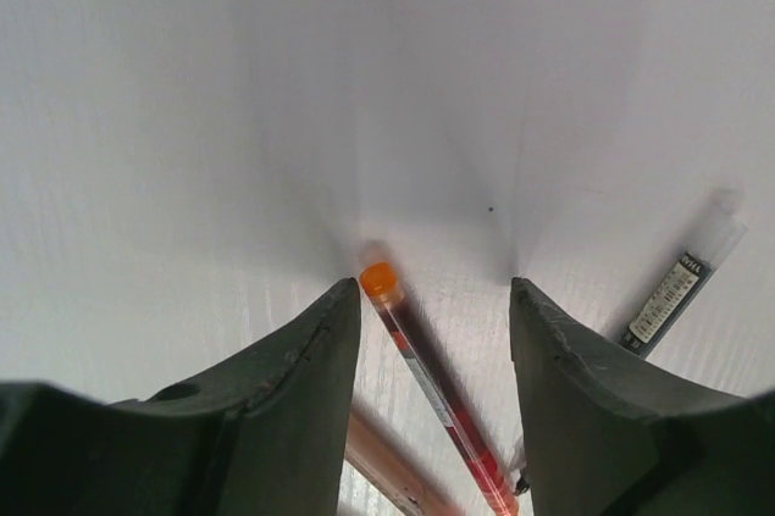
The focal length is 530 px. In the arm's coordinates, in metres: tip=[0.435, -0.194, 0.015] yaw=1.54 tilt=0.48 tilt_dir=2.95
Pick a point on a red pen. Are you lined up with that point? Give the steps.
Red pen: pixel (381, 284)
Going straight down, the gripper lands at: (433, 285)
Offset right in the image ≈ -0.015 m
Offset up in the image ≈ 0.003 m
Image right, in the arm's axes = (cos(yaw), sin(yaw)) = (cos(1.54), sin(1.54)) = (0.031, 1.000)
Image up, in the arm's axes = (-sin(yaw), cos(yaw)) = (-1.000, 0.031)
Move = offset right · image right + offset up · image up = -0.015 · (0.031, 1.000) + 0.003 · (-1.000, 0.031) = (-0.003, -0.015) m
Target = tip + move = (0.435, -0.194) + (-0.003, -0.015) = (0.432, -0.209) m
Distance to move = √((-0.003)² + (-0.015)²) = 0.015 m
Lined up (within 0.02 m)? 0.015 < 0.02, so yes
